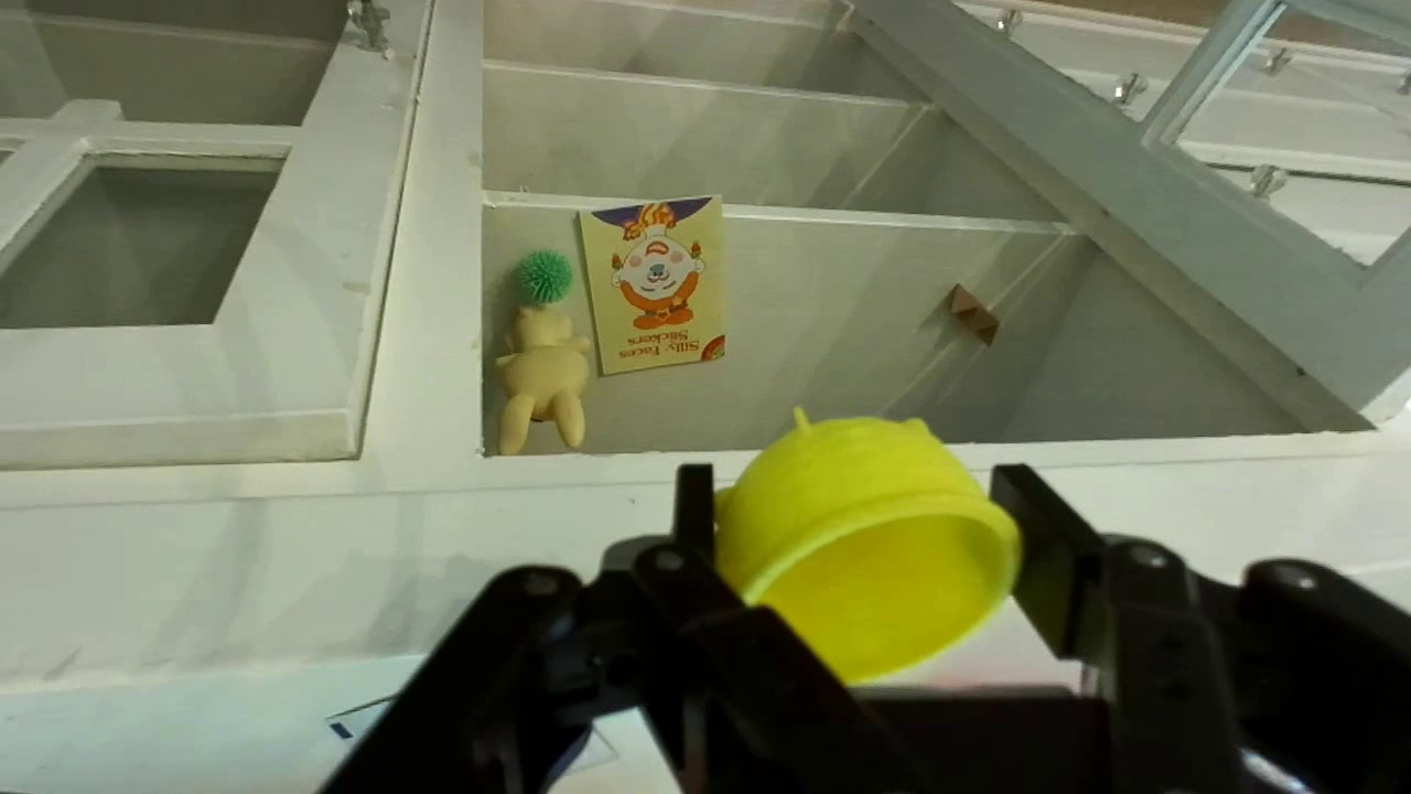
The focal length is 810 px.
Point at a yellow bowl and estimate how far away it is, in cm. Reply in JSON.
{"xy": [869, 591], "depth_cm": 17.5}
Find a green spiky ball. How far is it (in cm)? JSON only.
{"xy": [541, 271], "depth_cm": 56.1}
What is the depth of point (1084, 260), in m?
0.693
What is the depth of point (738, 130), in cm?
85.3
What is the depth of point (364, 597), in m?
0.234
